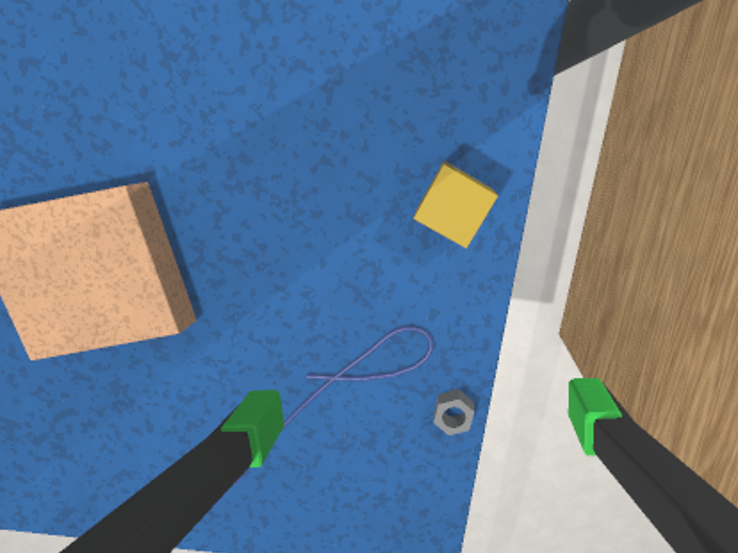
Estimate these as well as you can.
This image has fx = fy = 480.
[INFO] the spot at pixel (114, 455) z-depth: 59.1 centimetres
[INFO] the spot at pixel (254, 505) camera range: 58.6 centimetres
[INFO] greater camera distance (the box @ (84, 270), the cube @ (455, 204)): The box
[INFO] the nut @ (457, 420) distance to camera: 50.5 centimetres
